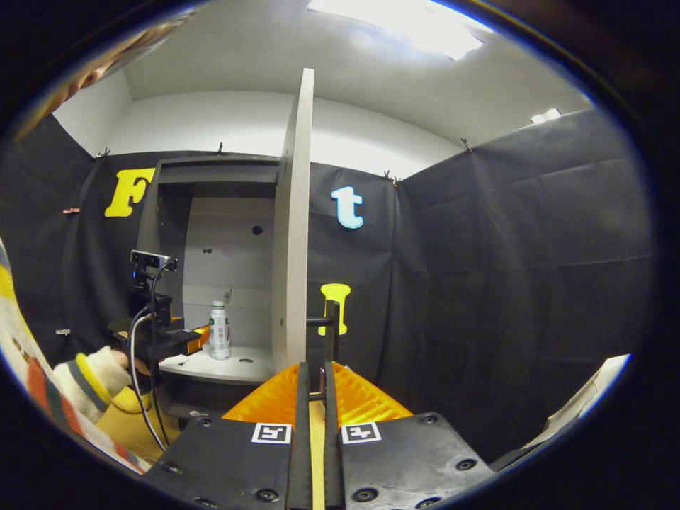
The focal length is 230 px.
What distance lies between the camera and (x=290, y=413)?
0.070 metres

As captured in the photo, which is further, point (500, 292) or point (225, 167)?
point (500, 292)

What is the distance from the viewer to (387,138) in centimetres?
161.8

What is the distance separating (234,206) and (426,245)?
0.858m

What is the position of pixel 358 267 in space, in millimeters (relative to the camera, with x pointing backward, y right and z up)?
(-1138, 95, -70)

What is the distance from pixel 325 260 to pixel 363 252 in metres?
0.208

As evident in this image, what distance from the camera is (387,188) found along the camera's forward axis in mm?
1288

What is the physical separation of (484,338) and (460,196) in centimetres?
67.0

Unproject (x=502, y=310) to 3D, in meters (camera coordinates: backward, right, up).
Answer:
(-0.636, 0.582, -0.213)

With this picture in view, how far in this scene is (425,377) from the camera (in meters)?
0.879

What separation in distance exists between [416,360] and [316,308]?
0.569 meters

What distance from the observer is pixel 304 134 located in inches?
6.06

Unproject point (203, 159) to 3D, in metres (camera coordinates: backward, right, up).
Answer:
(-0.435, -0.321, 0.269)

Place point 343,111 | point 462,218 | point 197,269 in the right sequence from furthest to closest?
1. point 343,111
2. point 462,218
3. point 197,269

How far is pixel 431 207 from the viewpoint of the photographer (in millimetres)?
1049

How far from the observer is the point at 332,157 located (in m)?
1.340

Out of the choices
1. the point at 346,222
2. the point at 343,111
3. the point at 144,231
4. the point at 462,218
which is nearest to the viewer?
the point at 144,231

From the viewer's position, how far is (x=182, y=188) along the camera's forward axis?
47.1 centimetres

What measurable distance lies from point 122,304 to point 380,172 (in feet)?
5.577

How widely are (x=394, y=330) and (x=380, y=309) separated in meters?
0.142

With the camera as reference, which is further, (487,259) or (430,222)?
(430,222)

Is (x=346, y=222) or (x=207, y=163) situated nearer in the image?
(x=207, y=163)

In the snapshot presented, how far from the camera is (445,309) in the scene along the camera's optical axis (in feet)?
2.918
